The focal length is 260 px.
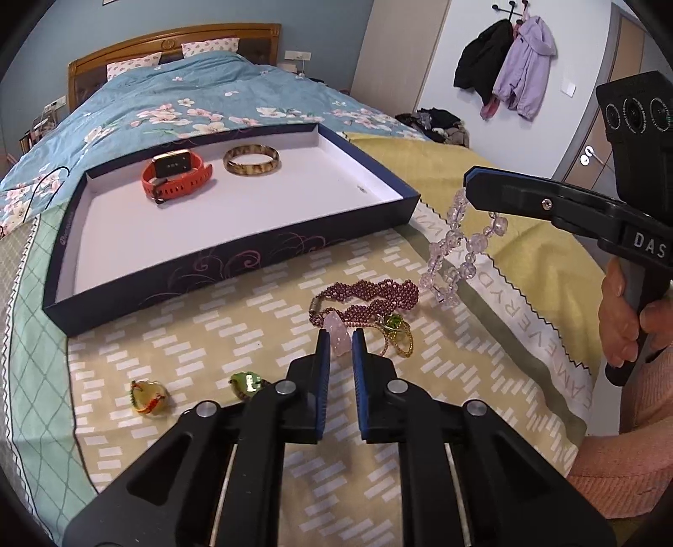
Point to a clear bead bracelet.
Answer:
[454,253]

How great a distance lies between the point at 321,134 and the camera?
30.1 centimetres

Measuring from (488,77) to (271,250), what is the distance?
165.3cm

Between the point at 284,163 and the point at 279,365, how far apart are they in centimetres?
22.1

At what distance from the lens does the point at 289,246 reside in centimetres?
16.5

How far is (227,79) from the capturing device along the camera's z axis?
1.106 meters

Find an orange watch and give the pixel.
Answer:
[177,177]

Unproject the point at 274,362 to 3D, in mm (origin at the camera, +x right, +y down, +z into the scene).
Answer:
(-34, 47, 126)

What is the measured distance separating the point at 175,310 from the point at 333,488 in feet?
0.423

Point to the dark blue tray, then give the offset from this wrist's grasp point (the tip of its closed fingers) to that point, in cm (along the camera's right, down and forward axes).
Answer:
[236,261], offset (-6.1, -4.1, 1.5)

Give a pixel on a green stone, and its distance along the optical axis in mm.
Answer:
(396, 323), 156 mm

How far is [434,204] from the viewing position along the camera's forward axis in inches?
10.81

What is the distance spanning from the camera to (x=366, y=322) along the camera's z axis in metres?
0.153

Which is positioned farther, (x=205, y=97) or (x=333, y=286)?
(x=205, y=97)

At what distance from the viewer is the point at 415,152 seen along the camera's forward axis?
1.241 ft

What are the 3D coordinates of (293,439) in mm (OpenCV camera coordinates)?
(-14, 50, 65)

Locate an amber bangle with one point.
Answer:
(251,159)

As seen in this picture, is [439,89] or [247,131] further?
[439,89]

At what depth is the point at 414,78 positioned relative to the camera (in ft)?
5.144

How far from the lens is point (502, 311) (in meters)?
0.184

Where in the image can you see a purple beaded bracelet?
(370,295)

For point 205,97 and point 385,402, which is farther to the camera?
point 205,97

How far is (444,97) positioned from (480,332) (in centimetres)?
194.2
